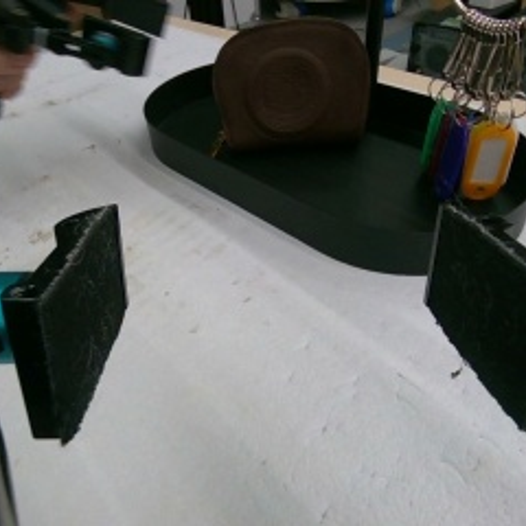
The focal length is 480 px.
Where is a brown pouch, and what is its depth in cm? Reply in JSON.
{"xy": [292, 75], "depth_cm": 32.5}
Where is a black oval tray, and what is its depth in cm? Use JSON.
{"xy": [347, 196], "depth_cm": 31.1}
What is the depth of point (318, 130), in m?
0.343
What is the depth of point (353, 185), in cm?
32.0
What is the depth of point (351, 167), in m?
0.335
